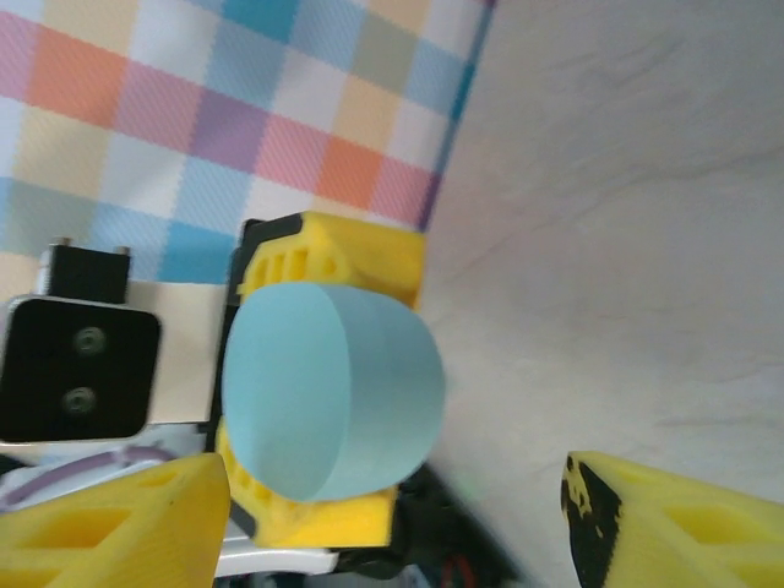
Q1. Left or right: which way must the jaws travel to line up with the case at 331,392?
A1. left

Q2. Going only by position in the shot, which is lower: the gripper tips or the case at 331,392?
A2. the gripper tips

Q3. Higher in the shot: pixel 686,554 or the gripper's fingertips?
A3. the gripper's fingertips

